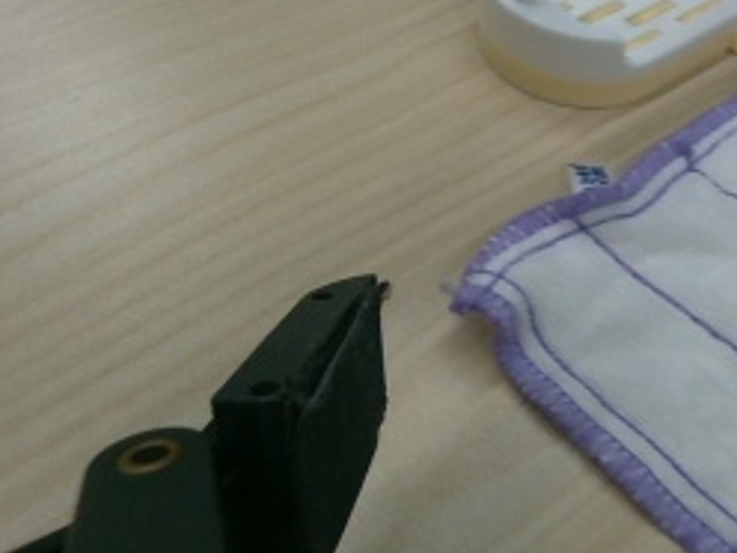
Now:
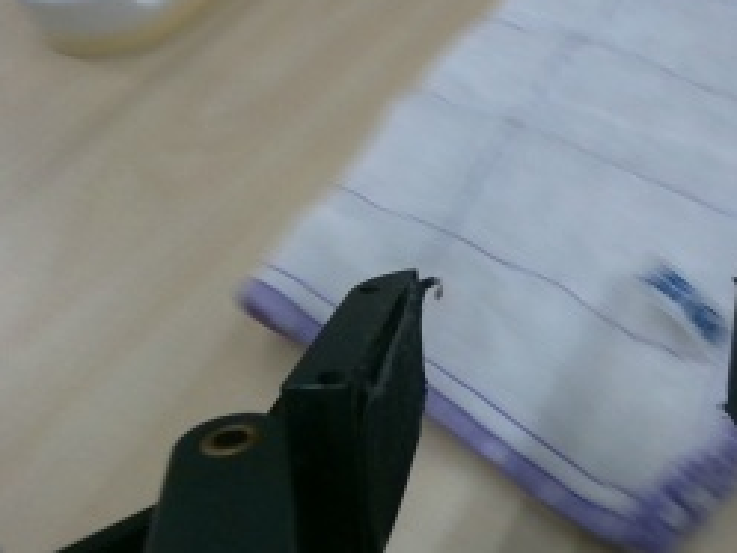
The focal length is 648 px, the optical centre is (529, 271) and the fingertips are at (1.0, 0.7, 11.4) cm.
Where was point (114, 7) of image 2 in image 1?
[601, 55]
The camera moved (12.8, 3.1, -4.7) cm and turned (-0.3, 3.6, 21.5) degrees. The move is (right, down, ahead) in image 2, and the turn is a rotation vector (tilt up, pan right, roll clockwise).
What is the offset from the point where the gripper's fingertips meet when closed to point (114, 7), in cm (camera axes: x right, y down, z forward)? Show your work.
In image 1: (601, 55)
Lens distortion: small
With the camera's turn undone = (601, 55) rotated by (0.3, -3.6, -21.5) degrees = (476, 48)
Disparity in x = 476 - 114 = 362 px
Pixels from centre = 476 - 529 = -53 px
Depth = (focal length * move right - pixels from centre * move ahead) / disparity = (648 * 12.8 - (-53) * (-4.7)) / 362 = (8294.4 - 249.1) / 362 = 8045.3 / 362 = 22.2 cm
Right of the camera ~ -14.4 cm
Down from the camera ~ -9.2 cm
Offset = (right, down, depth) - fingertips = (-14.4, -9.2, 22.2) - (1.0, 0.7, 11.4) = (-15.4, -9.9, 10.8) cm
Between the fingers? no
